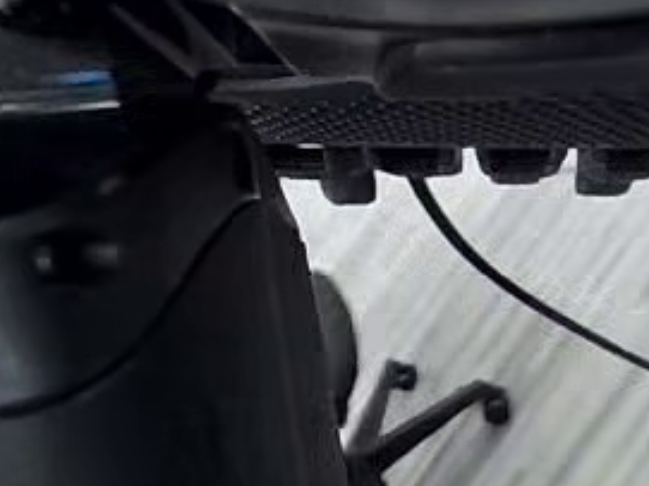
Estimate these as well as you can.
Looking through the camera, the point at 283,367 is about 7 centimetres away.
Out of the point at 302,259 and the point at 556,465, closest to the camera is the point at 302,259.
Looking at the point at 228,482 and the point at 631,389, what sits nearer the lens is the point at 228,482.
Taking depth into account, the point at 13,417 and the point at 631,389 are 110 centimetres apart.
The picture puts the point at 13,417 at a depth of 5 centimetres.
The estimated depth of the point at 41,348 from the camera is 5 centimetres.
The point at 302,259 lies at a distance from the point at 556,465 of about 109 centimetres.
